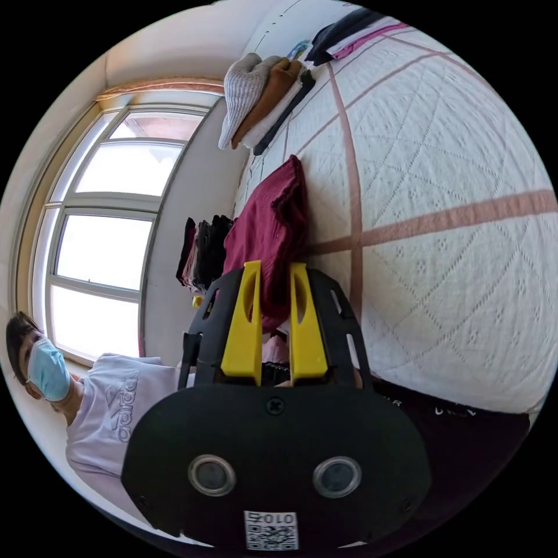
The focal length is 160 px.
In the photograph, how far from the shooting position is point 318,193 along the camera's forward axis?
0.152 m
